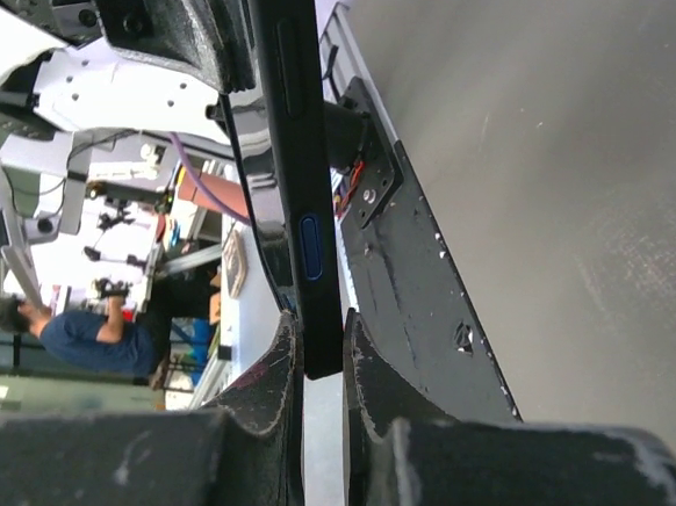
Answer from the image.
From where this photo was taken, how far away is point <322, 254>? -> 11.0 cm
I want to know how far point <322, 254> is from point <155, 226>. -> 328.0 cm
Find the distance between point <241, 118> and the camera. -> 13.5 cm
